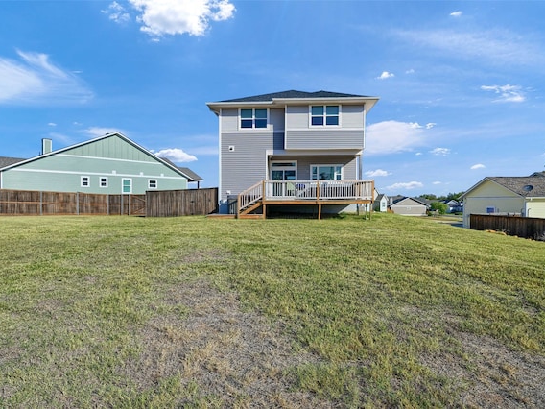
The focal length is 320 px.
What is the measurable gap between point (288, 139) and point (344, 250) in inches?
405

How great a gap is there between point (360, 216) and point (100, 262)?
1174 centimetres

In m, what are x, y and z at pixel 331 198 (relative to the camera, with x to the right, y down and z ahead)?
(2.74, -0.29, 14.64)

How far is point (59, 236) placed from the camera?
8.53m

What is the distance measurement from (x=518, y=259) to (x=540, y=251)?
100 inches

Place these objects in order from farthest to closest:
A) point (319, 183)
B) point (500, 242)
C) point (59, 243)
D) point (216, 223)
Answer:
point (319, 183), point (216, 223), point (500, 242), point (59, 243)

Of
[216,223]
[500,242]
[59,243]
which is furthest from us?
[216,223]

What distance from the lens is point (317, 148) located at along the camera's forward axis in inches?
632

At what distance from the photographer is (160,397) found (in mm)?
2375

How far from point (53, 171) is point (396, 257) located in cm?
2704

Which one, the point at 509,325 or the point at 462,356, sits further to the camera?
the point at 509,325

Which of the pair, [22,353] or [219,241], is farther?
[219,241]

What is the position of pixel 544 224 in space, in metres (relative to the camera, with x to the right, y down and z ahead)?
(13.66, 0.98, 15.54)

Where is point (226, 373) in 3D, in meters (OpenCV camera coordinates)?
(-0.38, 1.41, 2.66)

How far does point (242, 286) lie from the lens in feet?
15.1

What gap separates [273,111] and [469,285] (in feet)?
45.9

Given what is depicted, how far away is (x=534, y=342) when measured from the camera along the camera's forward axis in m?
3.09

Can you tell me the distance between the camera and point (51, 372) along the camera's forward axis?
271 cm

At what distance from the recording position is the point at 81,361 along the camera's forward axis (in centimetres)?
285

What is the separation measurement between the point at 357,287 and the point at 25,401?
3.72 m

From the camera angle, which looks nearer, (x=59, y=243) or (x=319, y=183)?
(x=59, y=243)

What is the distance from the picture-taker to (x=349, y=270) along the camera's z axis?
5325mm

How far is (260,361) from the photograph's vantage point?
9.29 ft
